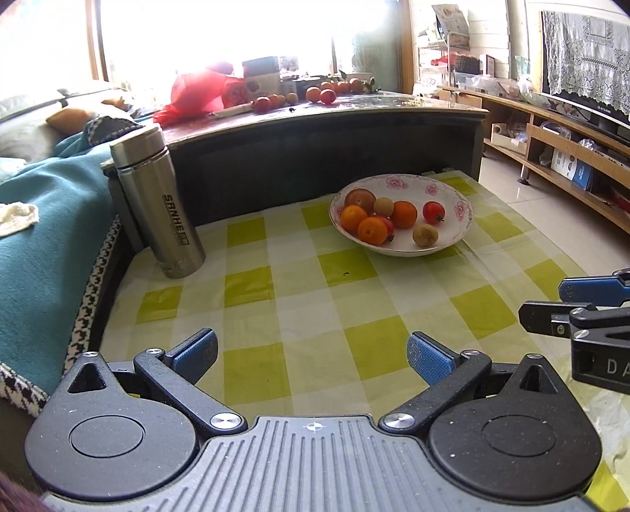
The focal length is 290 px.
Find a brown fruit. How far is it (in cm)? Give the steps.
Pixel: (362, 198)
Edges: (347, 194), (373, 204)
Size in pixels = √((373 - 347)² + (204 - 194)²) = 28 px
Actual size ≈ 3.5 cm
Distance = focal length × actual size / size in pixels = 290 × 3.5 / 28 = 36.2 cm
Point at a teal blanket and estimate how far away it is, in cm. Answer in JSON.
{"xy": [71, 180], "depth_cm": 29.8}
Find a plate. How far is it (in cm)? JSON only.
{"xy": [414, 189], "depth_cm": 39.9}
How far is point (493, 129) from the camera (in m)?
1.20
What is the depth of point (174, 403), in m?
0.07
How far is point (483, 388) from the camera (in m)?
0.08
